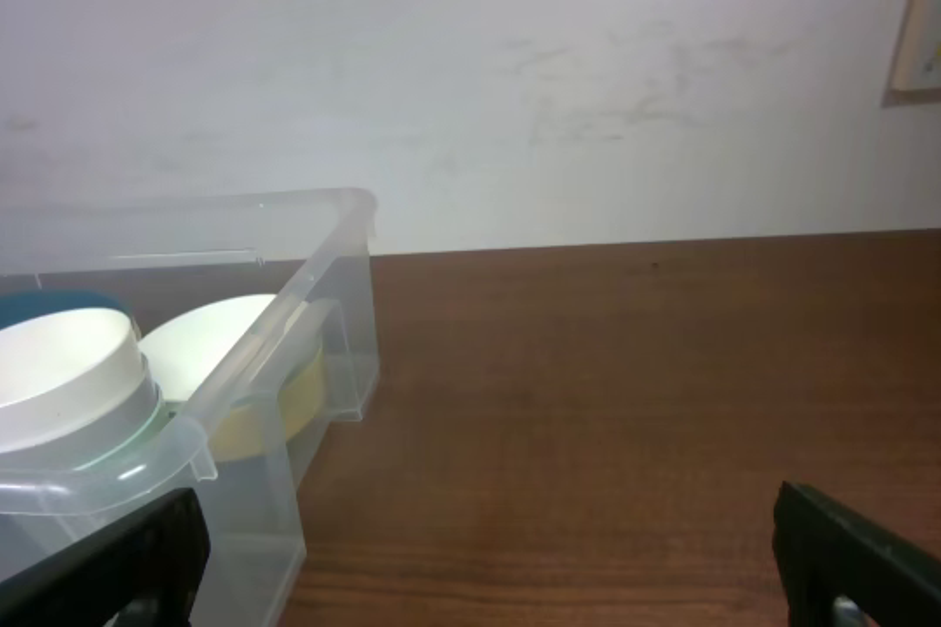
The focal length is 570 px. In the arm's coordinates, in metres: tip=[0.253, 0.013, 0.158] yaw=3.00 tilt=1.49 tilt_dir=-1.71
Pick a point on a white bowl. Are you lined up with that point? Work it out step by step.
White bowl: at (2, 410)
Spot straight below the gripper: below the image
Offset right in the image: about -0.181 m
Offset up in the image: about 0.097 m
Image right, in the arm's axes = (cos(yaw), sin(yaw)) = (cos(3.00), sin(3.00)) = (-0.990, 0.141)
Image up, in the arm's axes = (-sin(yaw), cos(yaw)) = (-0.141, -0.990)
Move = offset right * image right + offset up * image up = -0.181 * (-0.990, 0.141) + 0.097 * (-0.141, -0.990) = (0.166, -0.122) m
New position = tip + move = (0.253, 0.013) + (0.166, -0.122) = (0.419, -0.109) m
Distance to move = sqrt(0.166^2 + (-0.122)^2) = 0.206 m
Lined up (within 0.02 m)? 0.206 >= 0.02, so no
